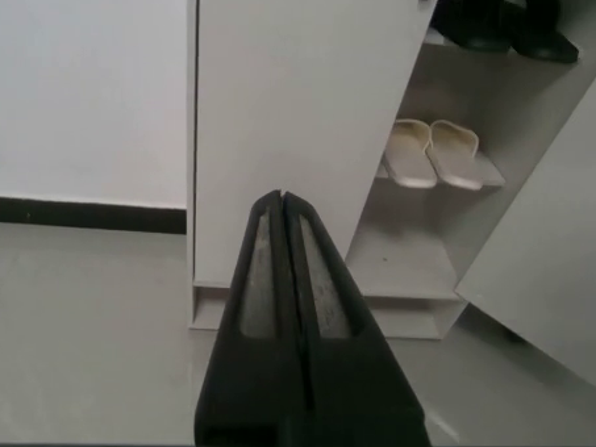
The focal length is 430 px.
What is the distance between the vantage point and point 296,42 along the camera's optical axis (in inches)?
18.17

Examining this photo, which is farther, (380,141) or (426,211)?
(426,211)

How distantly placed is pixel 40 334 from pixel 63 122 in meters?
0.402

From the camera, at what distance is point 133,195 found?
2.975ft

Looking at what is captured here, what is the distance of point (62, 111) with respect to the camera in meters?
0.766

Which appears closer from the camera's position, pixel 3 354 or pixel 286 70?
pixel 286 70

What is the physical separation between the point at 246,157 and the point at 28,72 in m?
0.477

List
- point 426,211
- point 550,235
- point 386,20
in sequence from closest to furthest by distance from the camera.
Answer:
point 386,20 < point 550,235 < point 426,211

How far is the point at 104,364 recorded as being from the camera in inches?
29.10

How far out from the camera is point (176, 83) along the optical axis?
74.4cm

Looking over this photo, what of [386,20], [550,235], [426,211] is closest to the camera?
[386,20]

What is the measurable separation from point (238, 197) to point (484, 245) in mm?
414

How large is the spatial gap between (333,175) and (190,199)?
19.5cm

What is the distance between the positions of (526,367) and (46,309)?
0.958 meters

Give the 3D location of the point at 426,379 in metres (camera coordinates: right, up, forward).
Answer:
(0.242, -0.297, 0.858)

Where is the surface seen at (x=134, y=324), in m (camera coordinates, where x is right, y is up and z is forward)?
(-0.314, -0.194, 0.803)

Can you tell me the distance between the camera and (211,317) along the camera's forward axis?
81.8 cm

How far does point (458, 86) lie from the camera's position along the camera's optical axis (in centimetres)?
83.2

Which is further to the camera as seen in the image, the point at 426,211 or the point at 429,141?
the point at 426,211

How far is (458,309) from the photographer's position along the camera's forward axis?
84.4 cm

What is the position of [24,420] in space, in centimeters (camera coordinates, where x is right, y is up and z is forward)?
(-44.7, -32.2, 65.8)

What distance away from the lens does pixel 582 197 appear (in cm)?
62.9

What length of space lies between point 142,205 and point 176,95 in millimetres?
284
